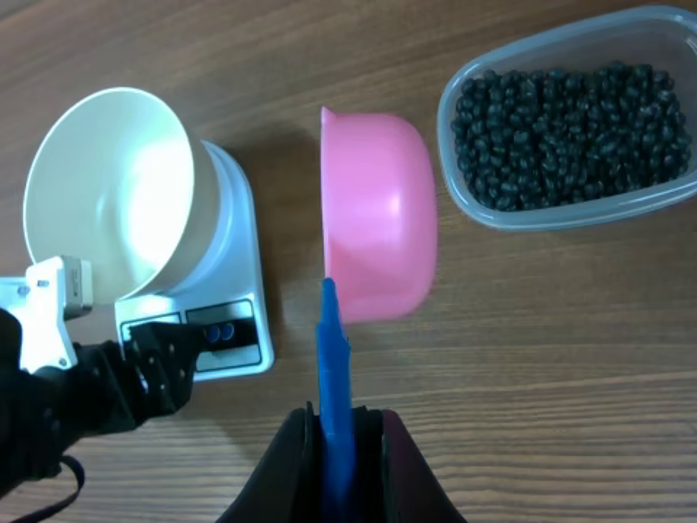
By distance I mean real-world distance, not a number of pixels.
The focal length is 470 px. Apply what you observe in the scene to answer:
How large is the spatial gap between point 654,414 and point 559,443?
62 mm

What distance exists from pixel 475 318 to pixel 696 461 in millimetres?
161

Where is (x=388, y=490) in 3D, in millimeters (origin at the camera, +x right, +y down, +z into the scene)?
(6, 32, 66)

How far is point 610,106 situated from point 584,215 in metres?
0.090

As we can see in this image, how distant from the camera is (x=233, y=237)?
0.399 metres

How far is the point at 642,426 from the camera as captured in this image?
308 millimetres

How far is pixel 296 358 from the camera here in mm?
395

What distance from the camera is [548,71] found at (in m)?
0.306

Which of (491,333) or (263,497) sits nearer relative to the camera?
(263,497)

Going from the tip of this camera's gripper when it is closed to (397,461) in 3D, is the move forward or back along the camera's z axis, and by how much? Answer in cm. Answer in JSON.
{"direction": "back", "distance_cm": 2.5}

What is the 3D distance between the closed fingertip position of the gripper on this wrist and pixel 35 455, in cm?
27.0

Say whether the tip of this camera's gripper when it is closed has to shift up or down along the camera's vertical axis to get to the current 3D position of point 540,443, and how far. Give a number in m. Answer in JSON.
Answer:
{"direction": "down", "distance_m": 0.092}

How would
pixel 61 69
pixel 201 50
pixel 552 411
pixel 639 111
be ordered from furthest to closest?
pixel 61 69, pixel 201 50, pixel 552 411, pixel 639 111

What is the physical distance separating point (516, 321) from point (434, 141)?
15.4cm

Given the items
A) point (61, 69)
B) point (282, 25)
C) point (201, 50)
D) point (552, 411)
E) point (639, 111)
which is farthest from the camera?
point (61, 69)

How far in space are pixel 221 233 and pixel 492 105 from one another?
0.225 meters

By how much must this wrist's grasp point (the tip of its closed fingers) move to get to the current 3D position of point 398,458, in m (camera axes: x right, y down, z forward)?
(0.008, -0.005, -0.024)

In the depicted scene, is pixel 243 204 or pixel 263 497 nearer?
pixel 263 497

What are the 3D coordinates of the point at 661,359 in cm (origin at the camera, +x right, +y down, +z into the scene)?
(20.7, 6.5, 30.9)

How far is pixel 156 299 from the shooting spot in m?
0.421

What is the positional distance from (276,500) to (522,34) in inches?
15.68

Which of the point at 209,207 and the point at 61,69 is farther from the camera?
the point at 61,69

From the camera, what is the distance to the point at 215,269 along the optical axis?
400 mm

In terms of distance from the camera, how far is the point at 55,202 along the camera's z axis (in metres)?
0.391

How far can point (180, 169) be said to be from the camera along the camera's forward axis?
40.6cm

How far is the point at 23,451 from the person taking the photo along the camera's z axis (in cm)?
26.7

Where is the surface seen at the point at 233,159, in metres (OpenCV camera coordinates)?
(-0.104, -0.092, 0.423)
